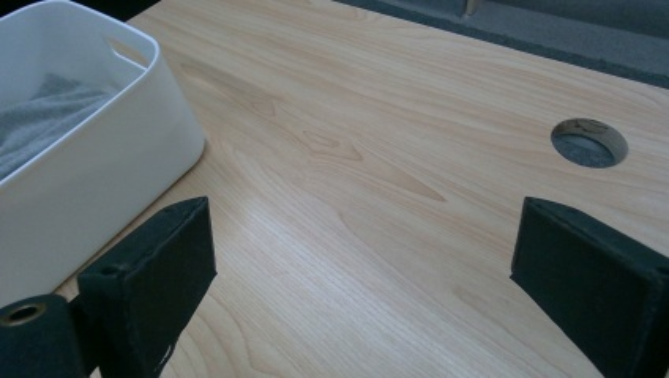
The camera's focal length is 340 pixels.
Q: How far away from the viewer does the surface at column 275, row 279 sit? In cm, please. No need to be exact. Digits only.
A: 23
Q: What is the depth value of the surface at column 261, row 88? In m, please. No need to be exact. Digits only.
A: 0.34
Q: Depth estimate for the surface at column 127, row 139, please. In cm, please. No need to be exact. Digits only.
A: 22
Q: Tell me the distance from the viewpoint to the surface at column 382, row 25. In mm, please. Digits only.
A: 377
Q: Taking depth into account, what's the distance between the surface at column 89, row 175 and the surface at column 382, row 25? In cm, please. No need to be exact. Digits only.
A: 32
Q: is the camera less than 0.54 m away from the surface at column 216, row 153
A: Yes
